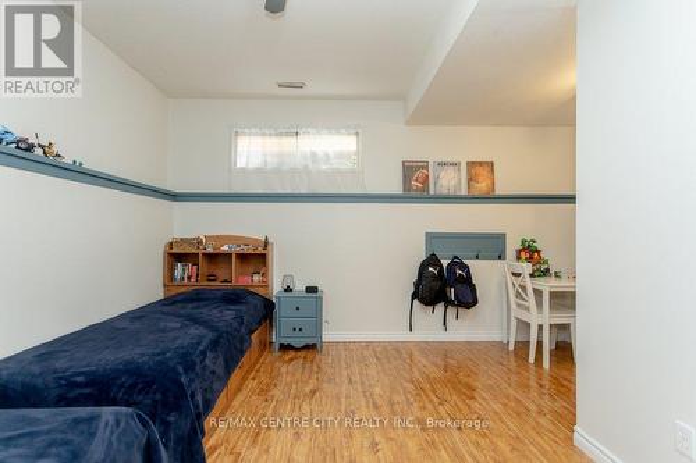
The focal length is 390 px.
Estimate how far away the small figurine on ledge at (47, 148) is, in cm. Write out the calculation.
Edges: (35, 133), (57, 159)
True size ≈ 21.6 cm
Apparent size = √((57 − 35)² + (159 − 133)²) = 34 px
Distance from the camera = focal length × true size / apparent size = 390 × 21.6 / 34 = 247.8 cm
